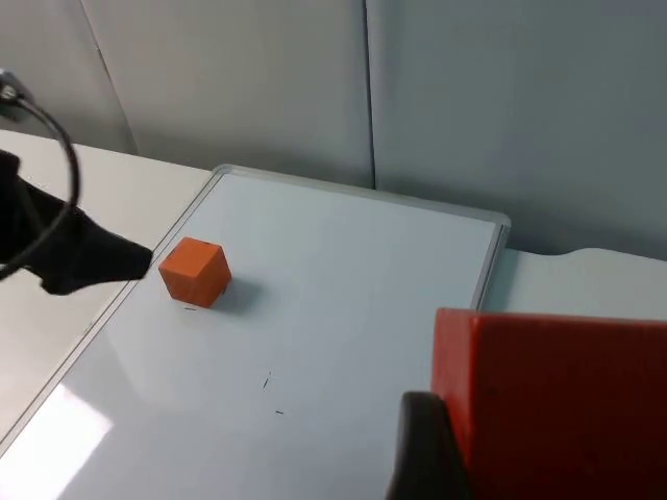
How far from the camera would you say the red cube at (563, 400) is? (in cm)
9.7 cm, roughly.
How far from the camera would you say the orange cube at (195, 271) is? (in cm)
66.0 cm, roughly.
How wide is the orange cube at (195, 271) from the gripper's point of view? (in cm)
My estimate is 7.0 cm.
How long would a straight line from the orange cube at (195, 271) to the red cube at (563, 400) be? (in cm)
Around 59.1 cm.
